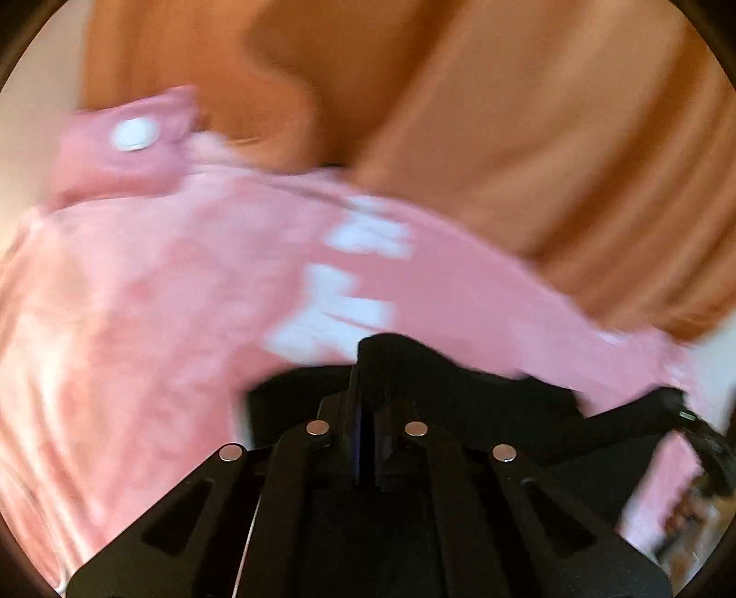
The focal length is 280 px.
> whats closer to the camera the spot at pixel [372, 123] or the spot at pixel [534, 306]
the spot at pixel [372, 123]
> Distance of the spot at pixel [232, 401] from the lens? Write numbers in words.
seventeen centimetres
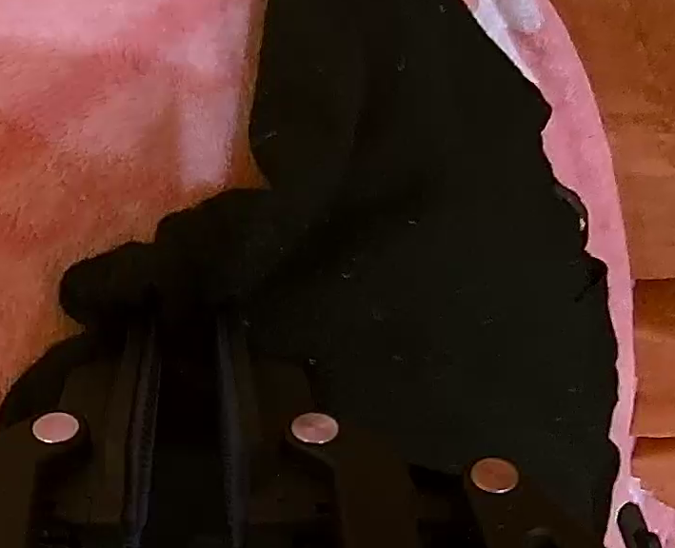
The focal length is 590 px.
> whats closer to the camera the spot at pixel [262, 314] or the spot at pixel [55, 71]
the spot at pixel [55, 71]
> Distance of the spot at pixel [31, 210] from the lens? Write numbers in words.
ten centimetres
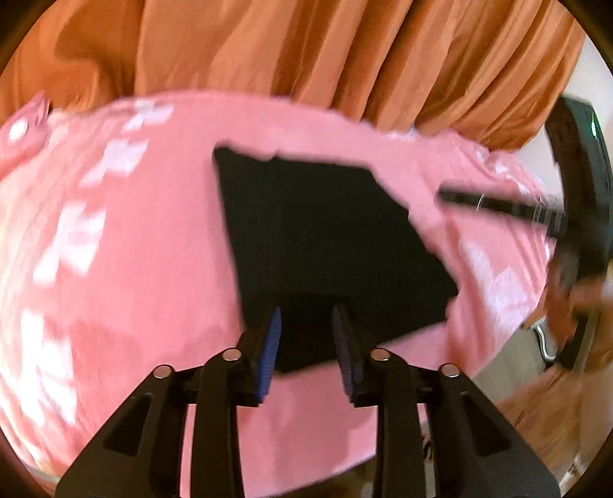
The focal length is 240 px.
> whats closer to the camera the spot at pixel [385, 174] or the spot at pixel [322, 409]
the spot at pixel [322, 409]
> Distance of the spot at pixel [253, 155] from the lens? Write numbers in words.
thirty centimetres
